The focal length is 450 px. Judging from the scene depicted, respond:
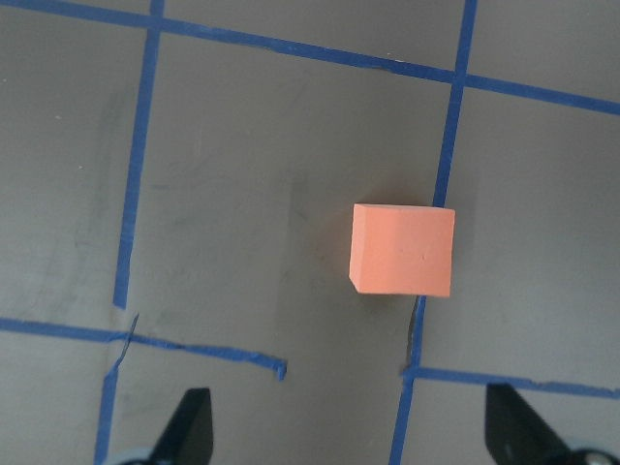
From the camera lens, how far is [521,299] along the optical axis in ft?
1.237

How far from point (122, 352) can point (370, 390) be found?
202 millimetres

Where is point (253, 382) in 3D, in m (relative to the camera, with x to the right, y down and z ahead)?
(-0.047, 0.120, 0.364)

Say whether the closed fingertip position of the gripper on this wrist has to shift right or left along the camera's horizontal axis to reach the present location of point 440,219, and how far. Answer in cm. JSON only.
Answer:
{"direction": "right", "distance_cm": 7.5}

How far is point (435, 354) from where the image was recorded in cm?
37.5

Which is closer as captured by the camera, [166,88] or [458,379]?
[166,88]

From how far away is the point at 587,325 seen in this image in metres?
0.384

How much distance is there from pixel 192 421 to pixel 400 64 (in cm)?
31.1

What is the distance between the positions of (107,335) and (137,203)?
0.348 ft

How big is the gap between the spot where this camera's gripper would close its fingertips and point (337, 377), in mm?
218

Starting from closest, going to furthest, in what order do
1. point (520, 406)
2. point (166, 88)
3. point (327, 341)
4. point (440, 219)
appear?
point (520, 406) → point (440, 219) → point (166, 88) → point (327, 341)

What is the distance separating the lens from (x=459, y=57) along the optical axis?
0.356 meters

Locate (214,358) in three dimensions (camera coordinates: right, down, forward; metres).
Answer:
(-0.077, 0.100, 0.360)

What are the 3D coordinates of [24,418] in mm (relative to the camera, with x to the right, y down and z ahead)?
(-225, 145, 350)

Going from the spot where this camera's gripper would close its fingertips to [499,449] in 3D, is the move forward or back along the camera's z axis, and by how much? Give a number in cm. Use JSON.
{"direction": "back", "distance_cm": 2.6}

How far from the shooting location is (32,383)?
34.9 centimetres

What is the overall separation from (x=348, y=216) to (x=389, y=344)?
111mm

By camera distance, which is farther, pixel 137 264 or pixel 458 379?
pixel 458 379

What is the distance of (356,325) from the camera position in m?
0.368

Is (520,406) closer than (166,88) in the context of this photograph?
Yes

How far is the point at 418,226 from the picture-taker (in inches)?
11.95

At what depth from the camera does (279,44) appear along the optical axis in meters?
0.343

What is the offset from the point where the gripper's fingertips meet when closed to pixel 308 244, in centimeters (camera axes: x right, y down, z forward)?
(-1.4, -5.0, 19.8)

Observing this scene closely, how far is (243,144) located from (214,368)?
17.9 cm

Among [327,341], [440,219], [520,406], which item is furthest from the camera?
[327,341]

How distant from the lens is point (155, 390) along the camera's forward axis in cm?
35.8

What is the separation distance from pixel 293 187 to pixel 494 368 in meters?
0.228
